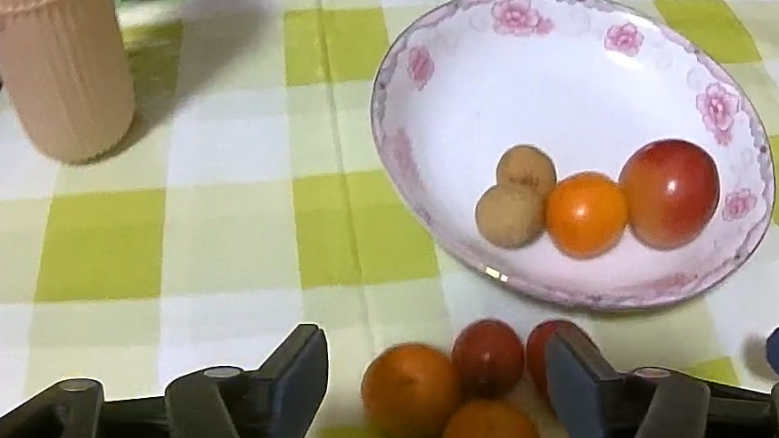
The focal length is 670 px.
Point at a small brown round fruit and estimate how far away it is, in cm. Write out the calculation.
Pixel: (510, 211)
Edge pixels: (475, 212), (543, 219)
Size in pixels = sqrt((543 - 475)^2 + (219 - 212)^2) = 68 px
Actual size: about 2.6 cm
Depth = focal length * actual size / size in pixels = 670 * 2.6 / 68 = 25.6 cm
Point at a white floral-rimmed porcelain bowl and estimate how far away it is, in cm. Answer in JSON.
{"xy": [584, 78], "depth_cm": 33.1}
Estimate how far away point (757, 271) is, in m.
0.28
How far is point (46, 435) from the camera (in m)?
0.08
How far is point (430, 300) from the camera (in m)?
0.26
